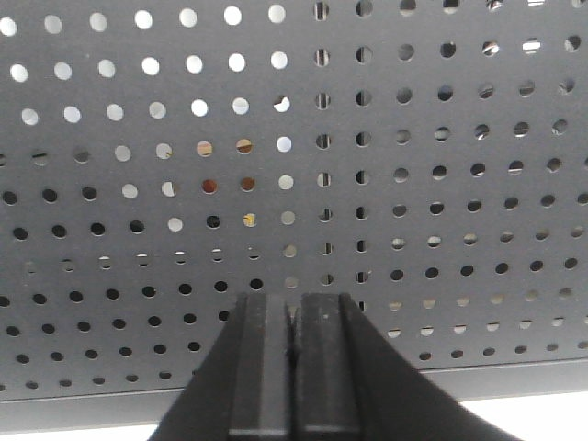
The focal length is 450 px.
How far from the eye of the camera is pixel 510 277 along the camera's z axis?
0.205m

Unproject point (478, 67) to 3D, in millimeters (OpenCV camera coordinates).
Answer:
(69, -52, 171)

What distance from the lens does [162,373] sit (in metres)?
0.218

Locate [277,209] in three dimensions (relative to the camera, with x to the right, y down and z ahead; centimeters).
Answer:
(-0.6, 0.2, 18.7)

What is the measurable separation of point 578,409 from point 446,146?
160mm

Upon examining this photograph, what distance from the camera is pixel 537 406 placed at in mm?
231

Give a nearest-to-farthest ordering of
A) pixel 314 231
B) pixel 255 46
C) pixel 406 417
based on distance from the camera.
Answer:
pixel 406 417
pixel 255 46
pixel 314 231

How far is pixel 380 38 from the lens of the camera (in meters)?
0.165

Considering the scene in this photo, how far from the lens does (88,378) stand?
0.697ft

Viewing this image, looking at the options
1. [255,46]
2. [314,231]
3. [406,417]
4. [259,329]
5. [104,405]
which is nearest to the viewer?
[406,417]

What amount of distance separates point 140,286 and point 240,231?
50 millimetres

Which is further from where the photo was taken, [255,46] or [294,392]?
[255,46]

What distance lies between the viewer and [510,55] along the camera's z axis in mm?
170

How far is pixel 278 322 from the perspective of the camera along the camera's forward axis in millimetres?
95

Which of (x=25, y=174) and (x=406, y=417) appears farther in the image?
(x=25, y=174)

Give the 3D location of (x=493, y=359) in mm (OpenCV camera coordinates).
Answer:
(98, 75, 223)

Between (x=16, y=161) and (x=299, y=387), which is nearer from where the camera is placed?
(x=299, y=387)

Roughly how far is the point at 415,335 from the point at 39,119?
0.601ft

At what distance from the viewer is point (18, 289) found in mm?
193

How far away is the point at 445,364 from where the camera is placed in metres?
0.221

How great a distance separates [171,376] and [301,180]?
0.374ft

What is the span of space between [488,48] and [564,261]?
102 millimetres

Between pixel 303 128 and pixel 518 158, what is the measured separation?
8.9 cm
